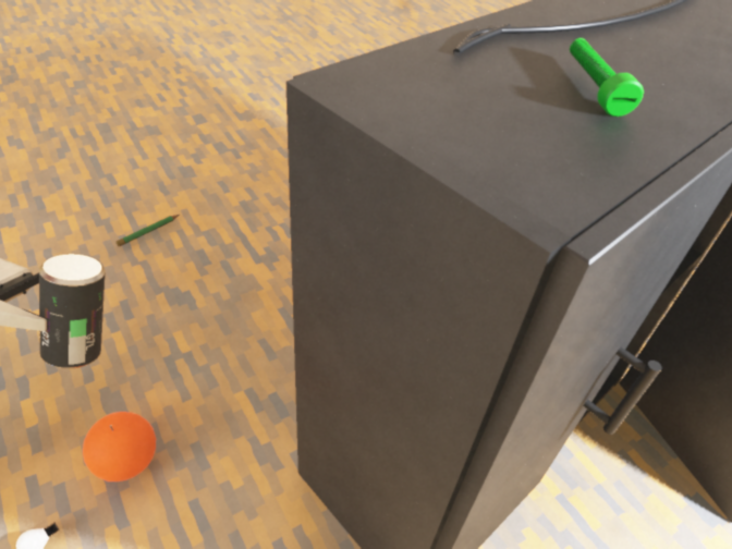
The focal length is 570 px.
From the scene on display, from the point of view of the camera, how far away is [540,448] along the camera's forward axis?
0.509 m

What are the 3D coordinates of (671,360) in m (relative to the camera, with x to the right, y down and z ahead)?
(0.395, 0.111, 0.730)

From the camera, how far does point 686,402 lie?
2.364 ft

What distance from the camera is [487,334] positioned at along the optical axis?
304 millimetres

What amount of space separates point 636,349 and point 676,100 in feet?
1.619

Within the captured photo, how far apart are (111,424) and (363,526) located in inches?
12.24

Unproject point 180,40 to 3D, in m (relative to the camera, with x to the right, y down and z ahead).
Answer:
(-0.510, -0.642, 1.555)

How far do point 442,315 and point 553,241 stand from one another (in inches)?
3.65

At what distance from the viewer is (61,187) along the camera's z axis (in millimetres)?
1068

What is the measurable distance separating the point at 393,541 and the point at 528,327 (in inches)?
14.13

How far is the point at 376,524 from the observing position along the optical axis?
571mm

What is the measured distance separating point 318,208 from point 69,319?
403mm

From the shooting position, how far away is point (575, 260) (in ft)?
0.819

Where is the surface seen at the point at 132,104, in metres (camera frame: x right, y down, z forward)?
(-0.537, -0.392, 1.301)

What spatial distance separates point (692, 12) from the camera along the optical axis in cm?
48.2

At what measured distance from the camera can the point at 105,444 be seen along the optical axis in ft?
2.095

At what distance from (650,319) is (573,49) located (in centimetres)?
47.4

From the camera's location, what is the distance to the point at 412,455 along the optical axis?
1.440 feet
